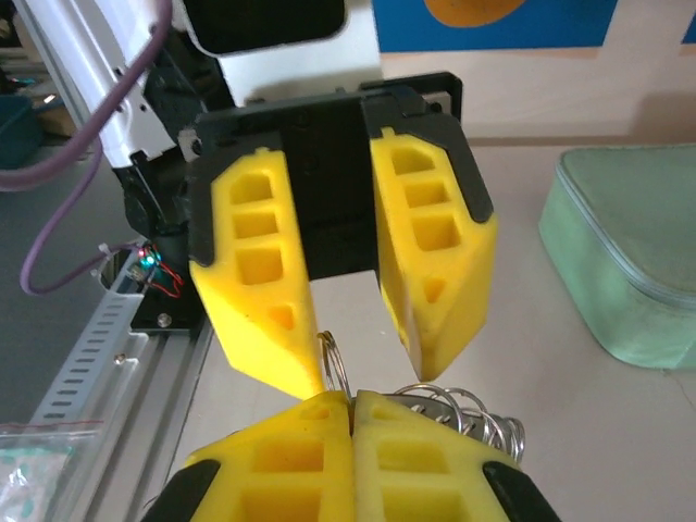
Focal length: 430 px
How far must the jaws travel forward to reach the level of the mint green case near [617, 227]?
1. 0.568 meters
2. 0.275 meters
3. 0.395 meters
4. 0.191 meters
2
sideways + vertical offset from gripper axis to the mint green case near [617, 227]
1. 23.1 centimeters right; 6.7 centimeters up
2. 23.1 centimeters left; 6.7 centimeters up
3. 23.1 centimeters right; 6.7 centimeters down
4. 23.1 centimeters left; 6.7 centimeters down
3
